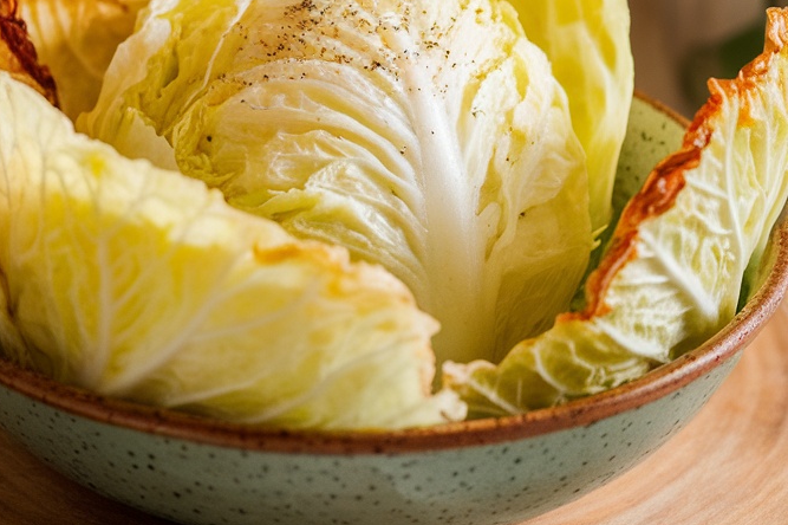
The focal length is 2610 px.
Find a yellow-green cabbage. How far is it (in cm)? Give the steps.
Pixel: (370, 127)
Edge pixels: (147, 11), (588, 248)
Span in pixels = sqrt((588 - 147)**2 + (248 - 11)**2) = 501 px
Physical span ~ 12.8 cm
Depth = focal length * physical span / span in pixels = 2610 * 12.8 / 501 = 66.7 cm
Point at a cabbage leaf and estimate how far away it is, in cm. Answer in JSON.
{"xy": [186, 290], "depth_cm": 59.4}
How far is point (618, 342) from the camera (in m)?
0.618
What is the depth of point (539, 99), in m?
0.678
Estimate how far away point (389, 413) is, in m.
0.599
